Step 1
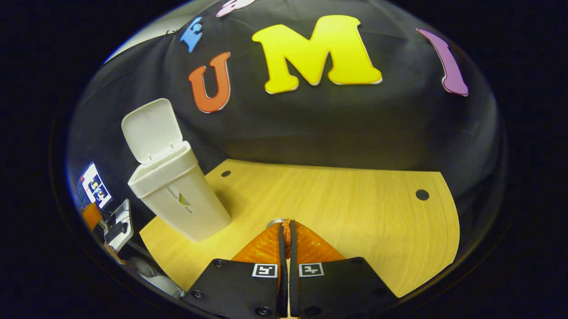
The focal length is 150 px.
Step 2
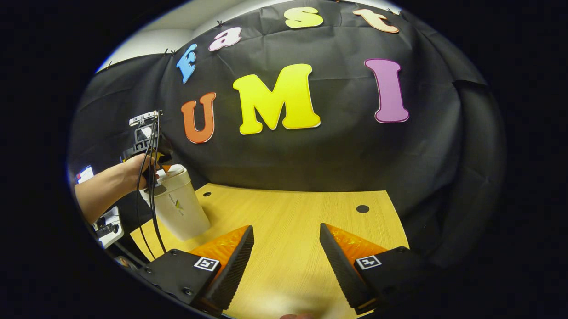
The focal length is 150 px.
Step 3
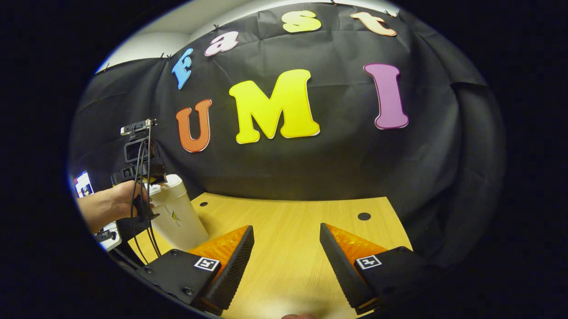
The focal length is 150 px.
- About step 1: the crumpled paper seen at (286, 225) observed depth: 122 mm
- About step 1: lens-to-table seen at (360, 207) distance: 378 mm
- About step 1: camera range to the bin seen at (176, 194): 278 mm
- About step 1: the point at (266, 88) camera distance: 426 mm
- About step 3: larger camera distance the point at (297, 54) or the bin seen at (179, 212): The point at (297, 54)
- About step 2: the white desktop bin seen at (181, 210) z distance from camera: 389 mm
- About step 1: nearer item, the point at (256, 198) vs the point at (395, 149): The point at (395, 149)
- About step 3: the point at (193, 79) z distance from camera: 594 mm
